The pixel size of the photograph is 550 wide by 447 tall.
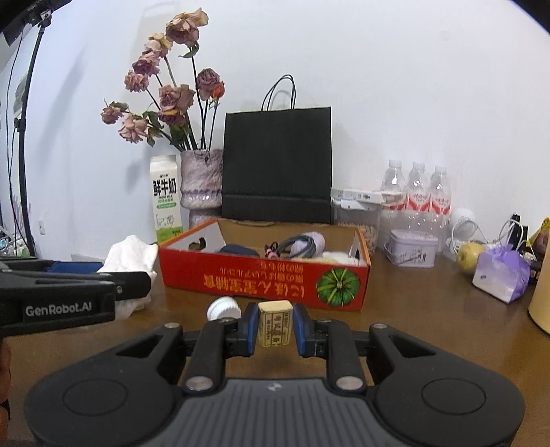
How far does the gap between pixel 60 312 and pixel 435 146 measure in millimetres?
726

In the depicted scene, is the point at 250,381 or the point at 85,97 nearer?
the point at 250,381

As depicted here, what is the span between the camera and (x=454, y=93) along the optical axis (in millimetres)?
456

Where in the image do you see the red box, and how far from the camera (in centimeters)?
(265, 279), 35.5 centimeters

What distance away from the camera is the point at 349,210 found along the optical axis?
1.755ft

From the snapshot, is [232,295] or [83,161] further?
[83,161]

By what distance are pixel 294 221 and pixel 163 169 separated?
0.34 meters

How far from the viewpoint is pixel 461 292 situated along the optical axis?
370mm

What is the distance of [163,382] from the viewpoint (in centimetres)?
5.3

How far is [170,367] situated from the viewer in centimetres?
7.0

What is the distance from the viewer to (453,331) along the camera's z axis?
27.1 cm

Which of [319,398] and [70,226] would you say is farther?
[70,226]

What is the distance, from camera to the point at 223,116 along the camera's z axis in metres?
0.64

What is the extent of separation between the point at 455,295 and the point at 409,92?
500 mm

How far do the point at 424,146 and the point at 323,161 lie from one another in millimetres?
290

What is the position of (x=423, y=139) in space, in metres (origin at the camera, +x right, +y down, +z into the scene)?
(0.374, -0.274, 0.527)

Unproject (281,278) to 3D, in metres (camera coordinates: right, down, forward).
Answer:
(0.008, 0.041, 0.348)

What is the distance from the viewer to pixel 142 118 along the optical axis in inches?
19.41

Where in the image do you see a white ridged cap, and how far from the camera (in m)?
(223,308), 0.288 m
